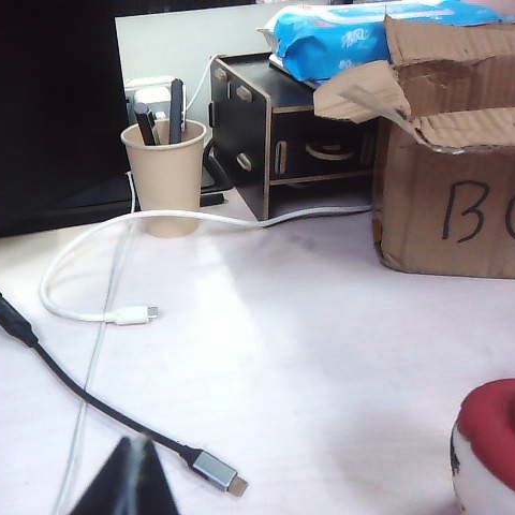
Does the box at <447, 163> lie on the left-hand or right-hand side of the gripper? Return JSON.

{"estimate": "right"}

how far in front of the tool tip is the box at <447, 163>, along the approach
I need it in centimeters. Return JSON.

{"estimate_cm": 26.4}

